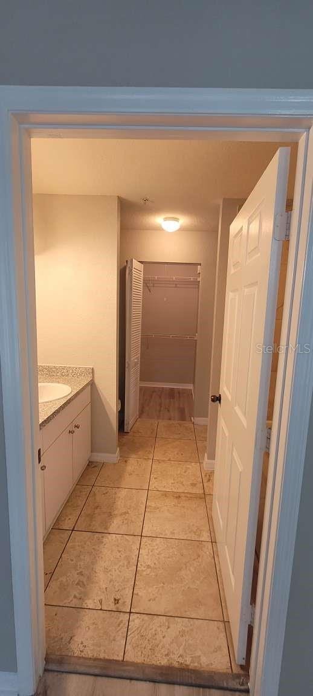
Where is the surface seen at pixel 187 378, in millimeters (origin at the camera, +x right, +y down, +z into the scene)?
(531, 531, 5457)

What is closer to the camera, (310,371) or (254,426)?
(310,371)

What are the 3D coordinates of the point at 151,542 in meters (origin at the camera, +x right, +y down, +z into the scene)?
(-0.03, 1.18, 1.91)

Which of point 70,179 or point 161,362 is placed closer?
point 70,179

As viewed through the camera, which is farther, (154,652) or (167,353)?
(167,353)

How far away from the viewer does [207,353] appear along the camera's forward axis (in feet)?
12.1

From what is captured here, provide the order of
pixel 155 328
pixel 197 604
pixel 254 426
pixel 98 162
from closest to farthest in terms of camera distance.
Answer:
pixel 254 426
pixel 197 604
pixel 98 162
pixel 155 328

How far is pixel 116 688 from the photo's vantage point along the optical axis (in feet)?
3.83

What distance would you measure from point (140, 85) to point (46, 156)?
1.21 meters

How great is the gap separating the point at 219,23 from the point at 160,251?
9.04 feet

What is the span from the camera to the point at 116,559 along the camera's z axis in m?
1.77

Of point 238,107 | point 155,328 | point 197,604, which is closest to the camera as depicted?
point 238,107

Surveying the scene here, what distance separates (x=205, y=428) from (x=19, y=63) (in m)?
3.49

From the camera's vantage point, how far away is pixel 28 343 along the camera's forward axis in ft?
3.28

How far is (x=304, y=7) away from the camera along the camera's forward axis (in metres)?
0.76

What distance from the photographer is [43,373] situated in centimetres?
265

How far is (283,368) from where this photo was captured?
3.02 feet

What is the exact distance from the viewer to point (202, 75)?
2.61 ft

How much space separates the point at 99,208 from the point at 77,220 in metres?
0.21

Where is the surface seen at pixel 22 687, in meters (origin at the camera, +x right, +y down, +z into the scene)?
(-0.48, 1.21, 1.11)

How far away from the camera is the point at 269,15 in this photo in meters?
0.77

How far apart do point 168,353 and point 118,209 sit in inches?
127

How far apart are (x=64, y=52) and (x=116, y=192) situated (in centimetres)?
160
